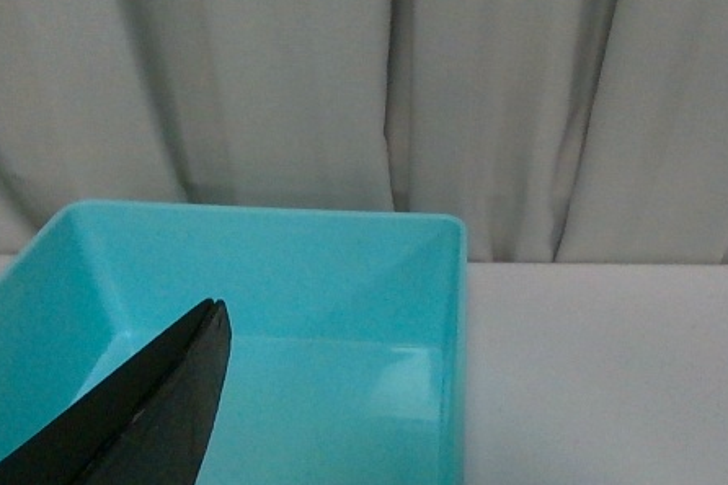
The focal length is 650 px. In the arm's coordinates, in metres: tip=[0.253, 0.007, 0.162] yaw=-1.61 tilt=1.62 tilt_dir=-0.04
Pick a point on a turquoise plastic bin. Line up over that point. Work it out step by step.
Turquoise plastic bin: at (333, 453)
Where the gripper would land: below the picture
Error right in the picture: about -0.053 m
Error up in the picture: about 0.171 m
Picture right, in the arm's axes = (cos(yaw), sin(yaw)) = (cos(-1.61), sin(-1.61)) = (-0.039, -0.999)
Picture up, in the arm's axes = (-sin(yaw), cos(yaw)) = (0.999, -0.039)
Move = error right * picture right + error up * picture up = -0.053 * (-0.039, -0.999) + 0.171 * (0.999, -0.039) = (0.173, 0.046) m
Goal = tip + move = (0.253, 0.007) + (0.173, 0.046) = (0.426, 0.053) m
Length of the move = sqrt(0.173^2 + 0.046^2) = 0.179 m
Lined up before moving (within 0.02 m)? 0.179 >= 0.02, so no
